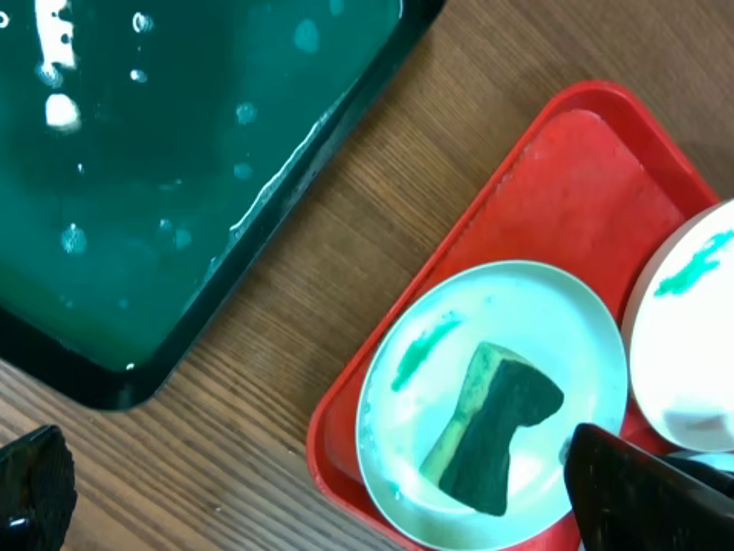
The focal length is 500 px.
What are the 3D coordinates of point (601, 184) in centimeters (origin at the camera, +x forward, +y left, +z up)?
(33.0, -14.9, 5.8)

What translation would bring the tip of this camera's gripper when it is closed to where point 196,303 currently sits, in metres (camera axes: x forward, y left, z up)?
(0.159, 0.080, 0.019)

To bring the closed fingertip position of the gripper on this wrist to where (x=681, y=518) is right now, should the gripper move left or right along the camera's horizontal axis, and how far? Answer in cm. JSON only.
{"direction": "right", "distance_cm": 5.2}

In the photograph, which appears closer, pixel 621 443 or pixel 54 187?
pixel 621 443

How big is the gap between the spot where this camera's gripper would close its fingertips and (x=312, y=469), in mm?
201

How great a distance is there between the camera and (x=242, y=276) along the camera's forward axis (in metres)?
0.246

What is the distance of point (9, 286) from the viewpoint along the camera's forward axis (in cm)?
22.5

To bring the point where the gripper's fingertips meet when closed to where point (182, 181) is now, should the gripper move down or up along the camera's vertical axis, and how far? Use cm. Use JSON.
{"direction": "up", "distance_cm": 8.2}

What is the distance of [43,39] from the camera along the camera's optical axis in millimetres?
215

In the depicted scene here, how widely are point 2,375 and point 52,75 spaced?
14.9 centimetres

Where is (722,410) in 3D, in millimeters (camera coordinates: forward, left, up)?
(386, -260, -99)

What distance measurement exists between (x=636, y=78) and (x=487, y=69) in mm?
107

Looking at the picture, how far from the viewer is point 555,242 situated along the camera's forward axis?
12.84 inches

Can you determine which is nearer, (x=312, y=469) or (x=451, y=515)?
(x=312, y=469)

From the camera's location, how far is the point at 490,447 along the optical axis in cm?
29.7

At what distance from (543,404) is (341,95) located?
212mm

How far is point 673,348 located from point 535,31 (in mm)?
237

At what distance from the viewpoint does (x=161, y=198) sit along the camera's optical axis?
242 mm

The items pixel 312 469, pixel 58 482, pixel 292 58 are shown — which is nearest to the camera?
pixel 58 482

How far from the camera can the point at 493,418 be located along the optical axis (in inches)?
11.72

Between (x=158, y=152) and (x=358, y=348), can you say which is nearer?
(x=158, y=152)

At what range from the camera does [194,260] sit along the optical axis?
9.89 inches

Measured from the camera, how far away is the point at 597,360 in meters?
0.340

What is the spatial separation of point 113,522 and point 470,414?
213mm

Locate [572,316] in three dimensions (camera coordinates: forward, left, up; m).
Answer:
(0.331, -0.131, -0.026)

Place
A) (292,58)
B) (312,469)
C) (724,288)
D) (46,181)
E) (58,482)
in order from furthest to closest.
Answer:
(724,288)
(312,469)
(292,58)
(46,181)
(58,482)

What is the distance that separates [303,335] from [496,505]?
15.0 cm
